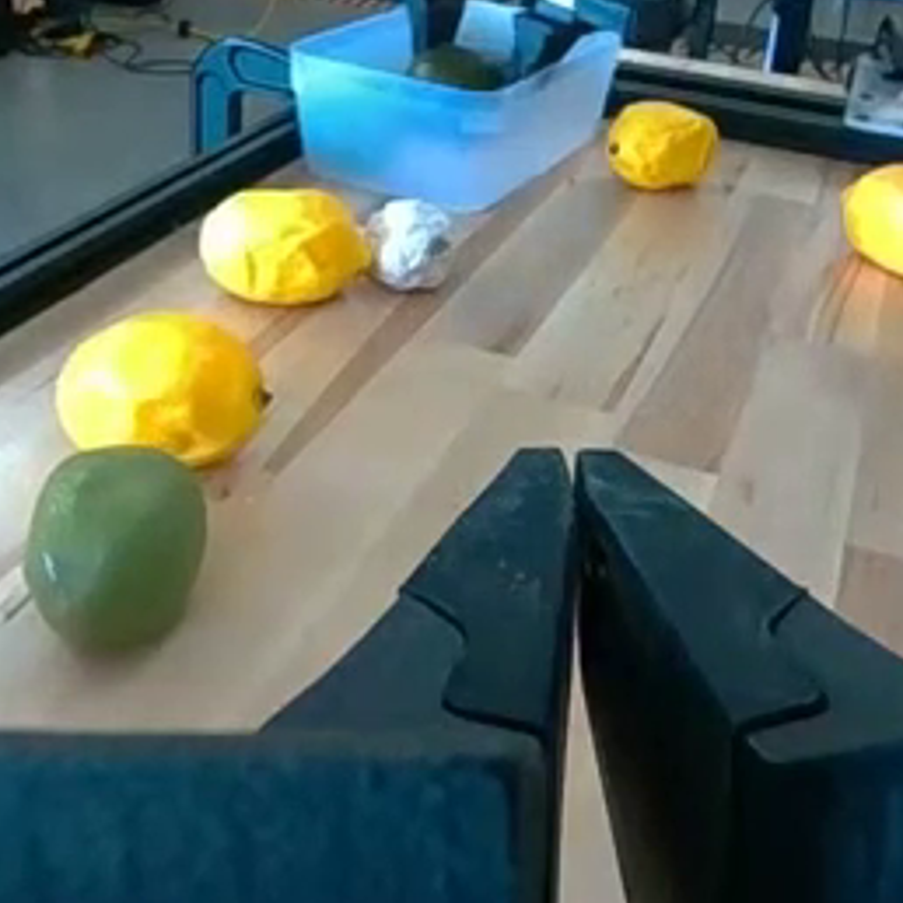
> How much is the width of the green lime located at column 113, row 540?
44 millimetres
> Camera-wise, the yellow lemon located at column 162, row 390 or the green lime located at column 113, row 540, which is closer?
The green lime
